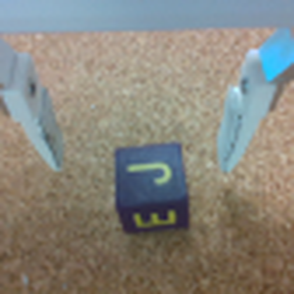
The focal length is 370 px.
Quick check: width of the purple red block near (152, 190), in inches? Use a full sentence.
The real-world width of the purple red block near (152, 190) is close to 1.4 in.

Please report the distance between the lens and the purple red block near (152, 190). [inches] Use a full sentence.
The purple red block near (152, 190) appears at a camera distance of 7.2 in.

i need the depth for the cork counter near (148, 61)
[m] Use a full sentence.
The depth of the cork counter near (148, 61) is 0.283 m.

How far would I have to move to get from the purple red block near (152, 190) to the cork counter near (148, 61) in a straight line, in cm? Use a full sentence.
The actual distance between the purple red block near (152, 190) and the cork counter near (148, 61) is close to 13.3 cm.

